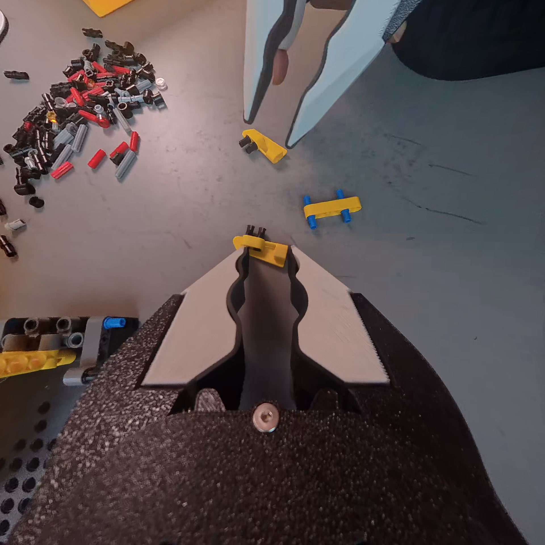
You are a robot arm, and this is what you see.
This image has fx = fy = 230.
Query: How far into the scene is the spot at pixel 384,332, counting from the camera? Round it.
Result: 8 centimetres
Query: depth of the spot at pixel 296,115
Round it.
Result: 13 centimetres
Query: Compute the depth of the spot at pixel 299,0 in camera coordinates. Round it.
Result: 14 centimetres
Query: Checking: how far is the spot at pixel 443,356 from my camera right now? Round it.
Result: 14 centimetres
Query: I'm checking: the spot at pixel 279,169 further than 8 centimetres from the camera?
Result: Yes
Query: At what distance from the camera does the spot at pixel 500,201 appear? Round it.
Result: 16 centimetres
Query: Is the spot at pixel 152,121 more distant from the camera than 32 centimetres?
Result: No
